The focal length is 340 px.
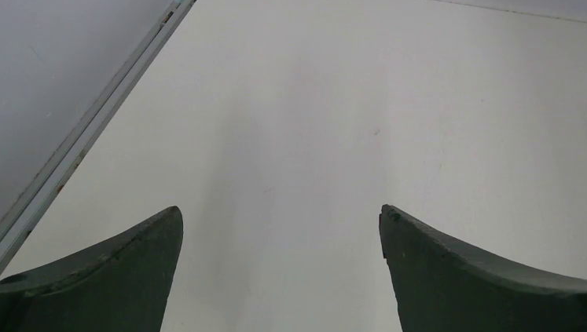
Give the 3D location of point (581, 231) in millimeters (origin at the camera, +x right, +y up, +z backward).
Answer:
(224, -51, -266)

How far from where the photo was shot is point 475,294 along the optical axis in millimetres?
78

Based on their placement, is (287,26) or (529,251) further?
(287,26)

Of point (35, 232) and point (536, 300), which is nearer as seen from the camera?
point (536, 300)

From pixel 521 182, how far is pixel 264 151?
22.2 centimetres

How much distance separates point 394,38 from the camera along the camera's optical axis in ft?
1.335

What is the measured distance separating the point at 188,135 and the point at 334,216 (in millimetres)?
149

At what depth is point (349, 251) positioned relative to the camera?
0.248 m

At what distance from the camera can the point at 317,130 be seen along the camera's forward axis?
315 mm

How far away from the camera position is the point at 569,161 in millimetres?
307

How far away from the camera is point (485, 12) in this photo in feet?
1.489

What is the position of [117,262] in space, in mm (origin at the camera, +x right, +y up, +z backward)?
(-47, -26, -87)

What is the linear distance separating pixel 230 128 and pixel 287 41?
14.4 centimetres

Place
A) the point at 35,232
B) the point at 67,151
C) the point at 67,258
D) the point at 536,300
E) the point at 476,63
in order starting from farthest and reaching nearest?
the point at 476,63, the point at 67,151, the point at 35,232, the point at 67,258, the point at 536,300

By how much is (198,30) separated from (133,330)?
1.210 ft

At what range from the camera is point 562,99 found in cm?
35.7

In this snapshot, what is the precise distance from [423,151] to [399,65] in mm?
120

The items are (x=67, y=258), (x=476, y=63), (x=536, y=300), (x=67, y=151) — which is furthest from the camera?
(x=476, y=63)

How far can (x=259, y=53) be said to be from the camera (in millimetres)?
374

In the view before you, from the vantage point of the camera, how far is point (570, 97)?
1.178 ft

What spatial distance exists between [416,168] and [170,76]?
0.845 ft

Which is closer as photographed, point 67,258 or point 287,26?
point 67,258

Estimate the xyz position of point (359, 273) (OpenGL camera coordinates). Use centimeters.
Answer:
(4.7, -7.6, -23.8)
